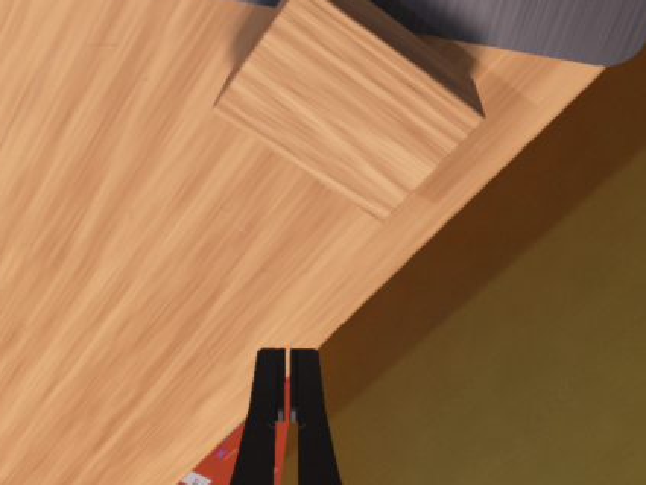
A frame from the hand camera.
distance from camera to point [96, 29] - 10.5 in
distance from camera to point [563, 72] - 10.4 in
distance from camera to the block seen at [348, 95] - 9.3 in
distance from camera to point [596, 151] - 28.9 in
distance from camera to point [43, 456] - 17.5 in
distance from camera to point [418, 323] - 34.5 in
